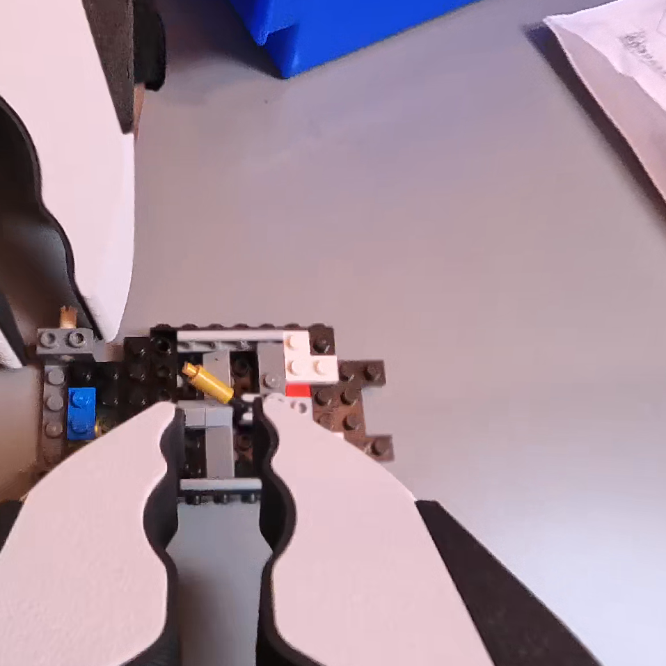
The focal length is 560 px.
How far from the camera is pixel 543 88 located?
0.26m

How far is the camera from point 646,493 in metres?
0.20

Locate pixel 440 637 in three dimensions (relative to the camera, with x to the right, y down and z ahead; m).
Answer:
(0.013, 0.039, 0.070)

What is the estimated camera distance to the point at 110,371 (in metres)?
0.16

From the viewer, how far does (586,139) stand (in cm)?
25.2

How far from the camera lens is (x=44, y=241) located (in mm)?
178

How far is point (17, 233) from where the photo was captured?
0.578 ft

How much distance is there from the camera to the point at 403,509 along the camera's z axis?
9.3 cm

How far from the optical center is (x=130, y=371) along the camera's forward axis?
0.16m

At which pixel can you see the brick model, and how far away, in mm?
(207, 397), 163 mm

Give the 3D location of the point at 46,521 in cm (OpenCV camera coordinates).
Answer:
(-4.6, 3.0, 7.9)
